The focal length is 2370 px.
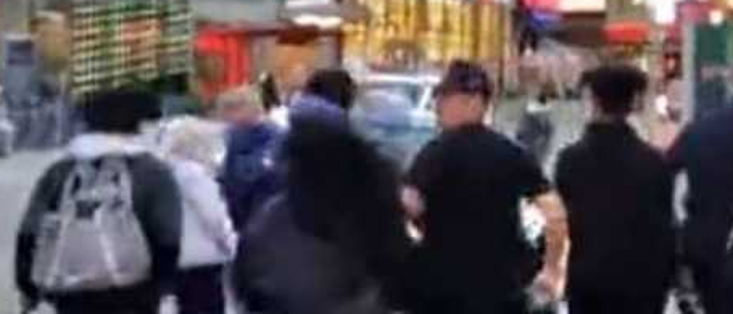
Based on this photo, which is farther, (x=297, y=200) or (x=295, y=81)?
(x=295, y=81)

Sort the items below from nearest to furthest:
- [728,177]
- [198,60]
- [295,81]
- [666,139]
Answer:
1. [728,177]
2. [295,81]
3. [666,139]
4. [198,60]

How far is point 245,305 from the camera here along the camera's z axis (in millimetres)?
7516

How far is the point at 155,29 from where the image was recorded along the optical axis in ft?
65.6

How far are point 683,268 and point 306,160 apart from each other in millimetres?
3639

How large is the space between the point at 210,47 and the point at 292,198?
107 feet

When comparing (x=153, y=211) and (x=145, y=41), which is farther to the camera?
(x=145, y=41)

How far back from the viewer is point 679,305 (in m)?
14.1

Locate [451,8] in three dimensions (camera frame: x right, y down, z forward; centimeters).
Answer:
(251, -436, 6968)

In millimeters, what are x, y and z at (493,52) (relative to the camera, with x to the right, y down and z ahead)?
(4042, -3327, 75102)

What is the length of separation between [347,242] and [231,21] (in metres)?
45.6

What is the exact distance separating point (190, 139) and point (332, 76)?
2.30 meters

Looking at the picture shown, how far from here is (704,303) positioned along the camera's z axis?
9.70 m

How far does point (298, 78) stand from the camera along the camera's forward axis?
12.7 m

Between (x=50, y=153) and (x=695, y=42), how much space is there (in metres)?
18.4

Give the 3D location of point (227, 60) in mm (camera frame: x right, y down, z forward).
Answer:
(-2210, -1543, 37951)

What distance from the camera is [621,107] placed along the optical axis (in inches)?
334

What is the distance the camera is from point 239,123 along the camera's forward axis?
10.7 meters

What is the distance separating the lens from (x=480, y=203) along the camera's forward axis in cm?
786

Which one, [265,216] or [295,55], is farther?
[295,55]

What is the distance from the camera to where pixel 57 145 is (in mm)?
40653

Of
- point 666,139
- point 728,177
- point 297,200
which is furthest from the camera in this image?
point 666,139

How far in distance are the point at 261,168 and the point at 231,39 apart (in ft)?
98.2
